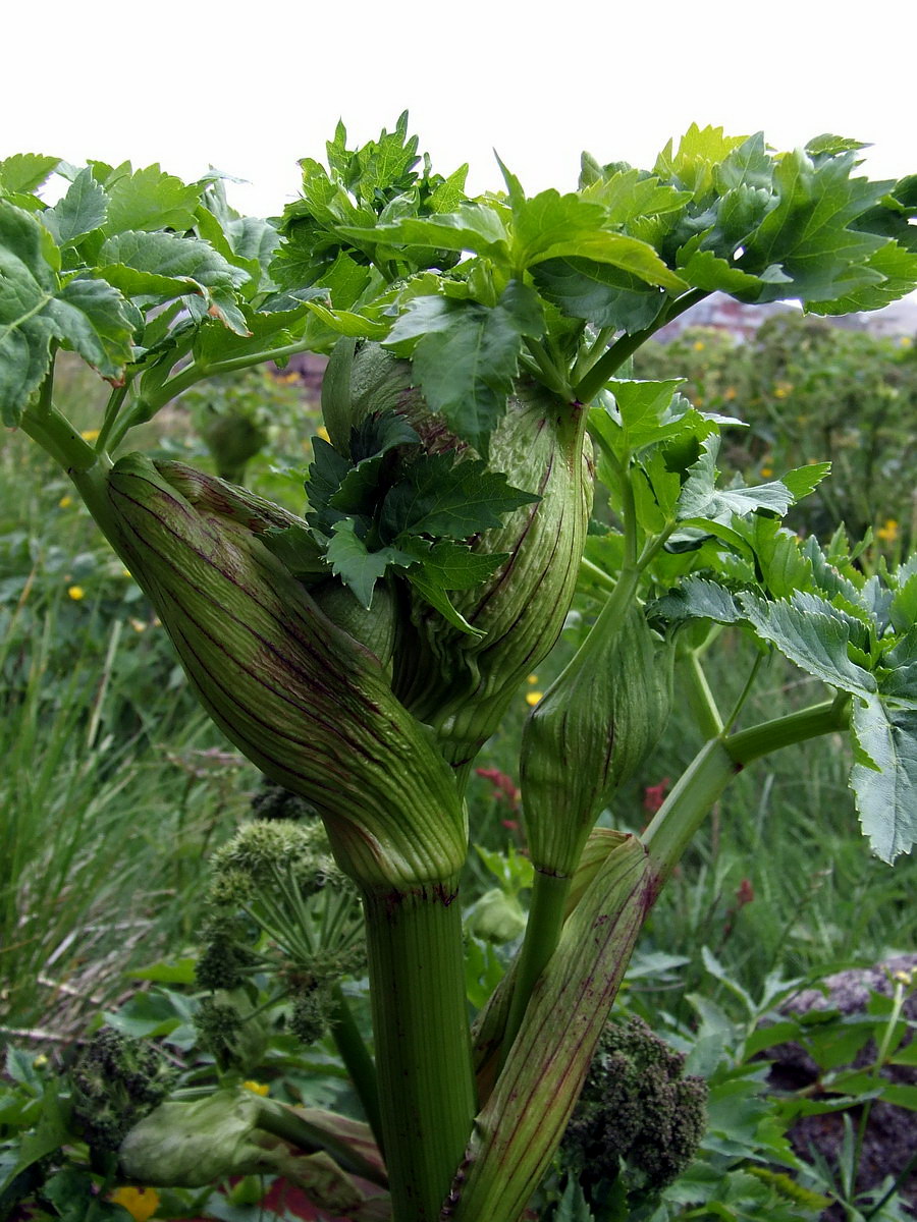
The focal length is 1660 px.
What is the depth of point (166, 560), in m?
0.547
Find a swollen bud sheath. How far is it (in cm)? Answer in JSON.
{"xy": [287, 674], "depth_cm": 55.1}
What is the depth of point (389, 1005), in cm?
59.3
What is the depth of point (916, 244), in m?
0.545
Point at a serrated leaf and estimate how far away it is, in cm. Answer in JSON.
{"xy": [469, 355], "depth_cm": 50.1}
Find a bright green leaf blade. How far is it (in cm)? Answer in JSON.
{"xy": [444, 231], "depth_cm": 50.5}
